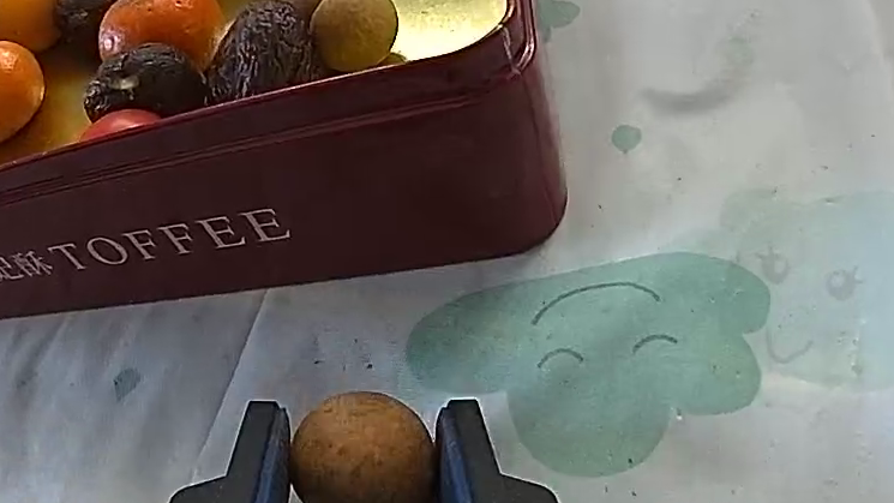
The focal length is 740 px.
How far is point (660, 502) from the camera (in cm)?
10.9
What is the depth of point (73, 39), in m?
0.272
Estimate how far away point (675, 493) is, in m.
0.109
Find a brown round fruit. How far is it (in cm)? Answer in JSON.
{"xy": [357, 25], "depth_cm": 19.2}
